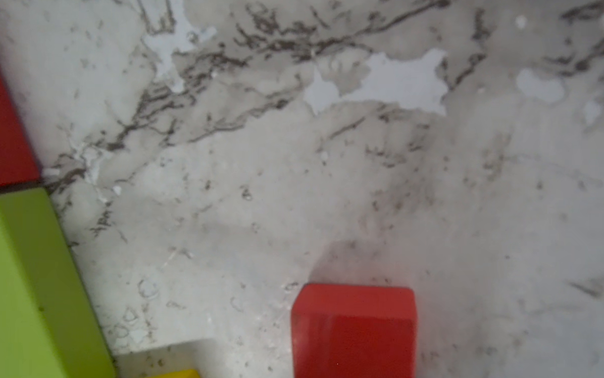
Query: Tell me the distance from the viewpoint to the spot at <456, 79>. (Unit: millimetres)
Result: 74 millimetres
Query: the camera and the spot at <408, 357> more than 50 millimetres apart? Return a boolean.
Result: true
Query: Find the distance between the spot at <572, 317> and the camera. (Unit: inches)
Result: 2.9 inches
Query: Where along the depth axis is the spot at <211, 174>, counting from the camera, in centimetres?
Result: 9.5 centimetres
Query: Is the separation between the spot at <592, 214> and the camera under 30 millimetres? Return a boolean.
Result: false
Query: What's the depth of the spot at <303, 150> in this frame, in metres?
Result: 0.087 metres
